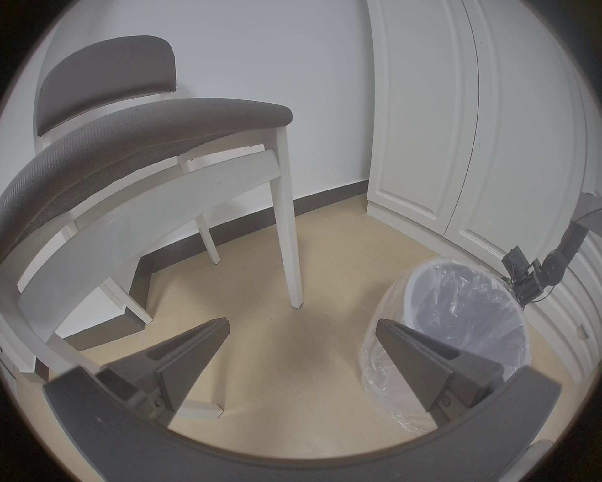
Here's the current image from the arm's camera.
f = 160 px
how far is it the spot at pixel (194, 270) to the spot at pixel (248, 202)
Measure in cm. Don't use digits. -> Thirty-six centimetres
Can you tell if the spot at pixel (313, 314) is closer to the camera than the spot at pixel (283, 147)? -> No
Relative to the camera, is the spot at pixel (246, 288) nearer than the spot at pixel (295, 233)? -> No
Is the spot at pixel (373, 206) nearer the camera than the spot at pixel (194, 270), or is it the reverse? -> The spot at pixel (194, 270)
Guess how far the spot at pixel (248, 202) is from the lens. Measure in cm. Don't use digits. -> Sixty-seven centimetres
